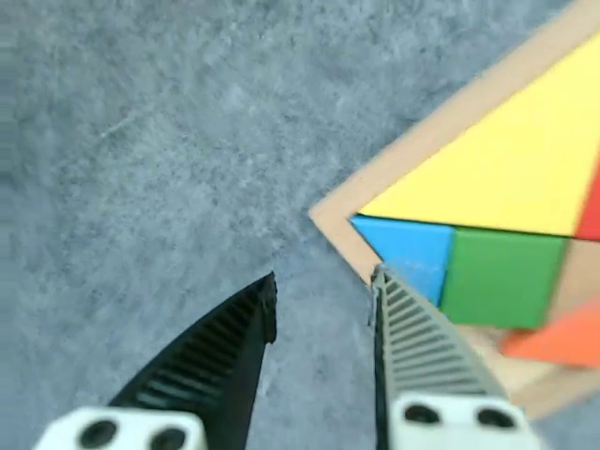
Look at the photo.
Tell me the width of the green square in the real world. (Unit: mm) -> Approximately 35 mm.
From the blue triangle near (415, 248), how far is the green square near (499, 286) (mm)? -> Approximately 31 mm.
